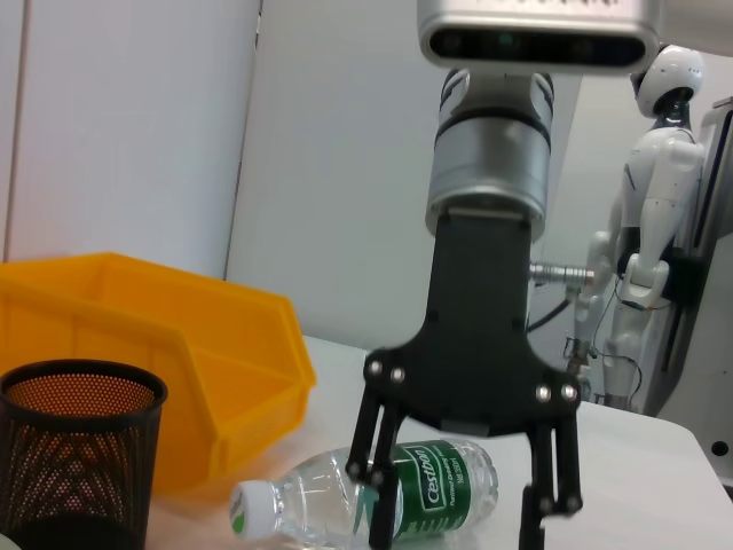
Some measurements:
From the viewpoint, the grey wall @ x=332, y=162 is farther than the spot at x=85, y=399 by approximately 0.475 metres.
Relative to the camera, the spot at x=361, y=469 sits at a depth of 0.275 metres.
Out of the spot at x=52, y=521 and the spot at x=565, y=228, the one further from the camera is the spot at x=565, y=228.
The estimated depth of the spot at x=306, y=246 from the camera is 0.895 metres.
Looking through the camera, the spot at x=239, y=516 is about 0.403 metres away.
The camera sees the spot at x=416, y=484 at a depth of 0.439 metres.
